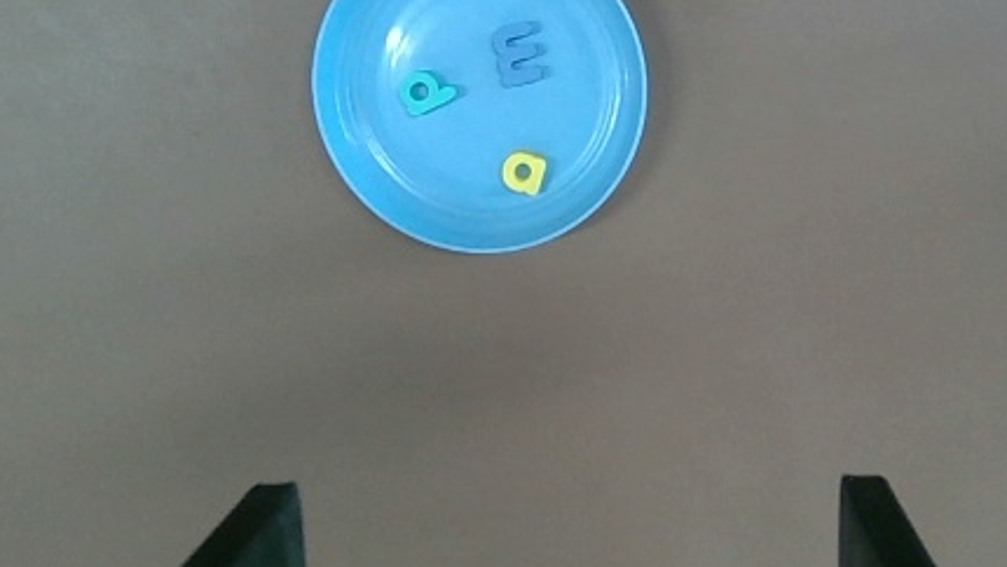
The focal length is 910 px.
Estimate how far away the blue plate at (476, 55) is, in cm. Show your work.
Physical size ≈ 19.5 cm
Edge pixels: (333, 159), (626, 12)
Size in the image = √((626 - 333)² + (159 - 12)²) = 328 px
Distance = focal length × physical size / size in the image = 910 × 19.5 / 328 = 54.1 cm
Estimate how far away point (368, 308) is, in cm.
58.2
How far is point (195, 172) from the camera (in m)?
0.569
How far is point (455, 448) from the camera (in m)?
0.597
